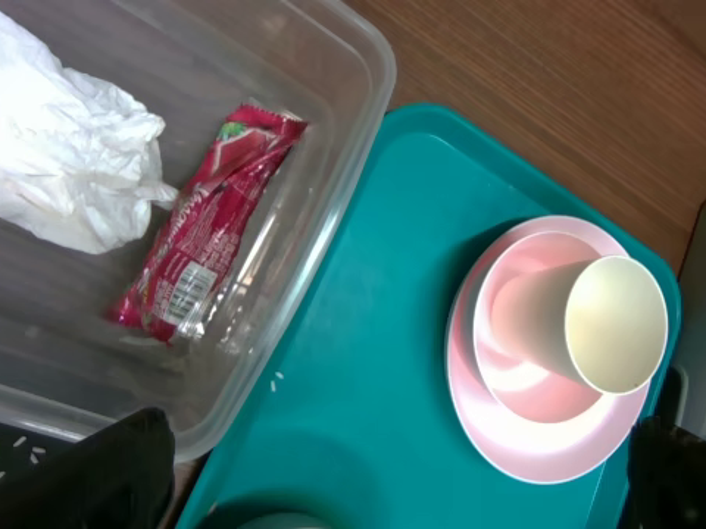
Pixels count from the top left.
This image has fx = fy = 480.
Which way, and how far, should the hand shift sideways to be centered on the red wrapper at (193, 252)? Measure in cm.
10.7 to the left
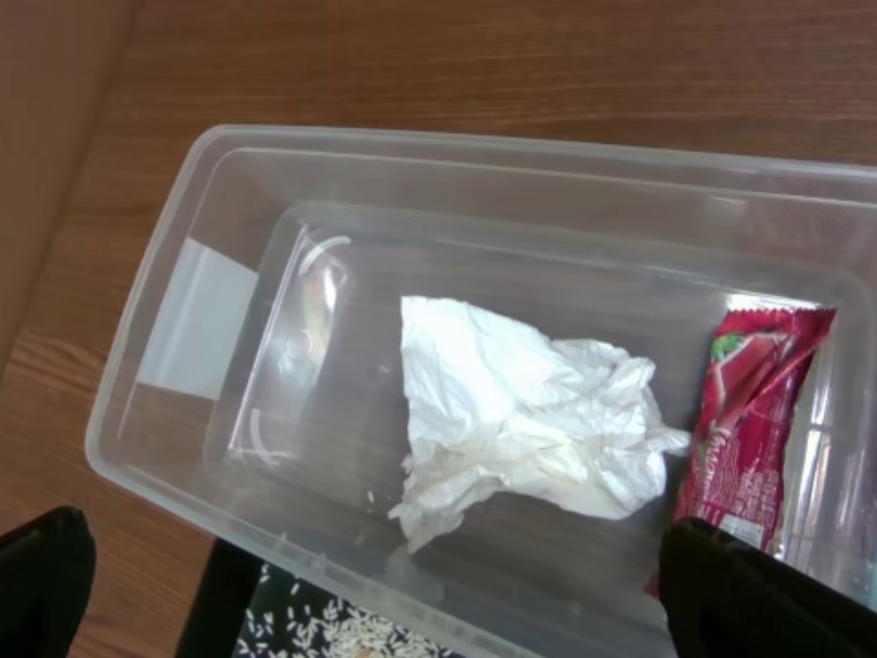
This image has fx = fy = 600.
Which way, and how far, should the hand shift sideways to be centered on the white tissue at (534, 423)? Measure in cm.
7.1 to the right
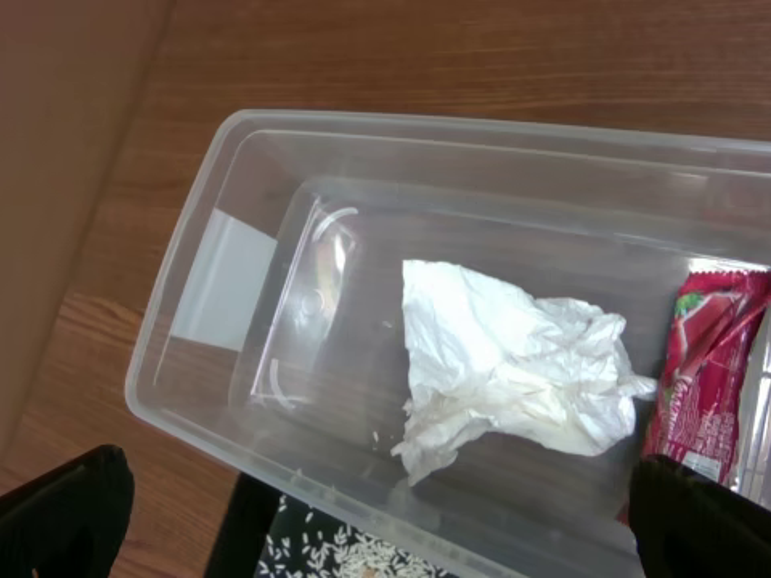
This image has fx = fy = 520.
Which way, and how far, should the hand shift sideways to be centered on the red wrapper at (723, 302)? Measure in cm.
16.7 to the right
